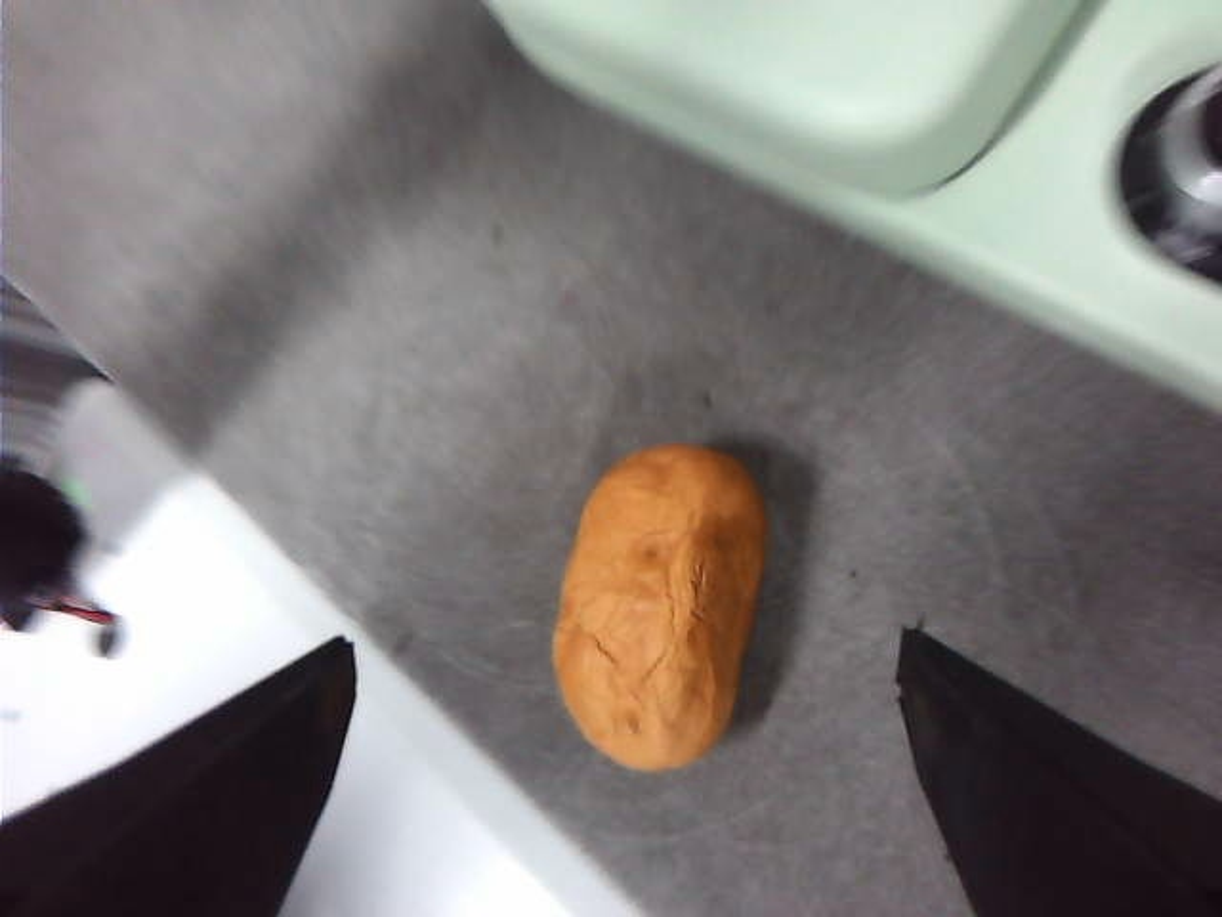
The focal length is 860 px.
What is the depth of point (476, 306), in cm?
33.0
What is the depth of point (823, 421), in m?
0.269
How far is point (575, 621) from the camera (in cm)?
24.4
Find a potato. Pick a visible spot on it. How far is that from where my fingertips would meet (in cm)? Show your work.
Where the fingertips would meet: pixel (633, 662), depth ≈ 12.3 cm
Potato: pixel (661, 602), depth ≈ 23.2 cm
Forward = object depth - fingertip depth = 23.2 - 12.3 = 10.9 cm
Right of the fingertips ≈ 0.8 cm
Down from the fingertips ≈ 1.0 cm
Straight-line distance = √(forward² + right² + down²) = √(10.9² + 0.8² + 1.0²) = 11.0 cm
